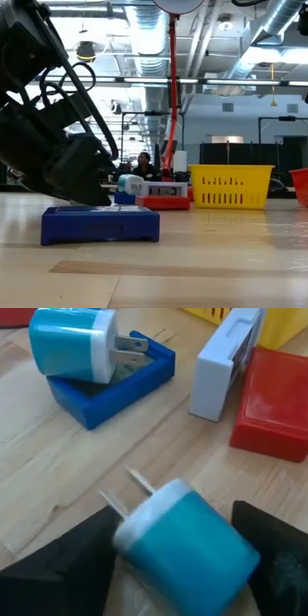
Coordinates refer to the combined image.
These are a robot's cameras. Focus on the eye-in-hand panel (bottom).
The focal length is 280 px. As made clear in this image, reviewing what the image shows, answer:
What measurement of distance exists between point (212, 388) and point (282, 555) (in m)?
0.081

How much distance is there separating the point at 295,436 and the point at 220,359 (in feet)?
0.149

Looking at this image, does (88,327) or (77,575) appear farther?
(88,327)

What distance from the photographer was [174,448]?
0.134 meters

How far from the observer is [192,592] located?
0.072m

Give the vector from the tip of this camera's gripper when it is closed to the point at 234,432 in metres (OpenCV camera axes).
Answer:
(0.027, -0.034, 0.018)

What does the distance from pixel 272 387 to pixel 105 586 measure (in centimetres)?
11.5

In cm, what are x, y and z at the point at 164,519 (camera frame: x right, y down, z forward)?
(0.3, 1.6, 7.7)

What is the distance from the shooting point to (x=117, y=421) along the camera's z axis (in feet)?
0.474

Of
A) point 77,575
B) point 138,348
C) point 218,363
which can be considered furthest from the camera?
point 138,348

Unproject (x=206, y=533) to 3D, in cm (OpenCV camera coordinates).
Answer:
(1.4, 2.0, 7.6)

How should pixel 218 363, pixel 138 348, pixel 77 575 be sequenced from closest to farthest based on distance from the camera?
pixel 77 575 → pixel 218 363 → pixel 138 348

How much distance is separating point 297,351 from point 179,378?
83 millimetres

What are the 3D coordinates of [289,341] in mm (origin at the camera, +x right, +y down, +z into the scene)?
(91, -81, 186)

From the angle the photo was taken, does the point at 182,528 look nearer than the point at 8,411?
Yes

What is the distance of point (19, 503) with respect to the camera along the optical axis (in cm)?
11.7

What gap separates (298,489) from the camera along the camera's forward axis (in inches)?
4.74

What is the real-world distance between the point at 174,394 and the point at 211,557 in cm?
10.5

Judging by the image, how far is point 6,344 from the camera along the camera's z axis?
187 mm

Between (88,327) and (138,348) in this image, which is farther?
(138,348)

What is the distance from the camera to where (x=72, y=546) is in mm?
69

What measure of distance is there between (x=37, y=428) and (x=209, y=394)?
8.8 cm

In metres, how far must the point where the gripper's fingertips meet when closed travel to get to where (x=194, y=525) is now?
0.033

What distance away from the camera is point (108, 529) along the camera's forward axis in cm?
8.8

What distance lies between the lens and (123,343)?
0.136 m

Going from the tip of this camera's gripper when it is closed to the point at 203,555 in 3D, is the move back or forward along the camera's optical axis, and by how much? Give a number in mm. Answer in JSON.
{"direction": "back", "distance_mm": 37}

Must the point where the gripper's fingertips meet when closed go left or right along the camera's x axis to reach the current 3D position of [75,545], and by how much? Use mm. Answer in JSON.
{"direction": "left", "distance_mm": 29}
